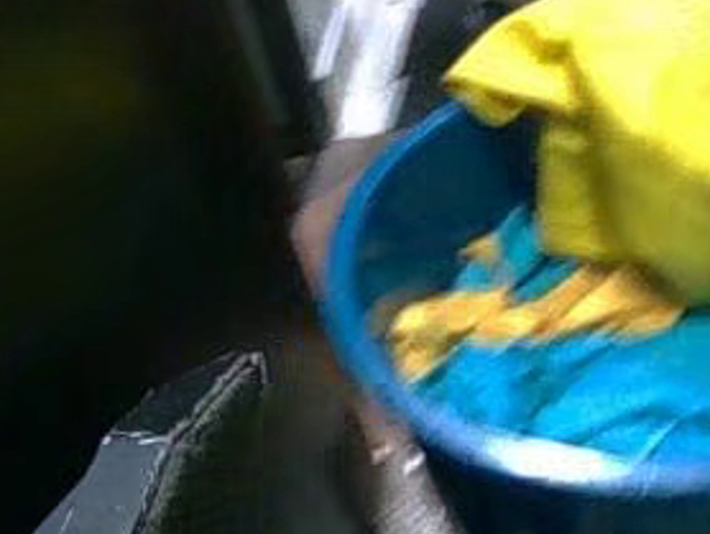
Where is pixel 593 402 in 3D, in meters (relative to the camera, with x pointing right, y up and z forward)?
(0.122, -0.070, 0.525)

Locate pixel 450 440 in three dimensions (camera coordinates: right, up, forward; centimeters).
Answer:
(3.7, -6.7, 39.7)

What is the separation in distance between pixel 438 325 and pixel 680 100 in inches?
6.88

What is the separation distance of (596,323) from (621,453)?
3.05 inches

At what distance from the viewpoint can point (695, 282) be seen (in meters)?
0.51

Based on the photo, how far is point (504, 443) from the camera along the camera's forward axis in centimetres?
39.1

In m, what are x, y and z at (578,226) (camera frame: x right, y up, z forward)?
(0.126, 0.022, 0.583)

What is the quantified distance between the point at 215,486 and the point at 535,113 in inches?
19.73

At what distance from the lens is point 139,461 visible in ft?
0.29

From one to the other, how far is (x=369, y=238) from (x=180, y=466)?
447 millimetres

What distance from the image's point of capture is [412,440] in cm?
42.6

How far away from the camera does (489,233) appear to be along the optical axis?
619 mm

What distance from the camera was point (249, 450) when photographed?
106 millimetres

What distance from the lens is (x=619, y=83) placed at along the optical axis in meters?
0.52

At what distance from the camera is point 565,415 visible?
528mm

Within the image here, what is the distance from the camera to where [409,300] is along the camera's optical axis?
1.902 feet
